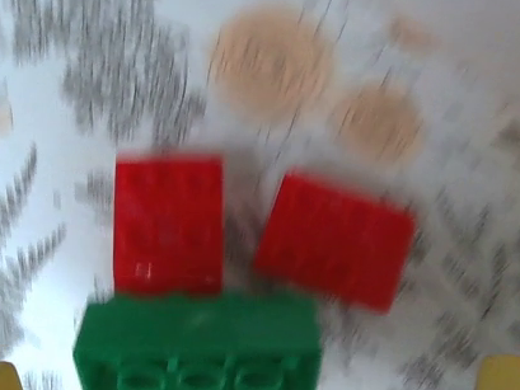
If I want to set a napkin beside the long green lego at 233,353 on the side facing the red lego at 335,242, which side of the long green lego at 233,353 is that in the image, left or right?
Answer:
right
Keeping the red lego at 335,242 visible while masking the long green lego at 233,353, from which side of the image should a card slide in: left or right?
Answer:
left
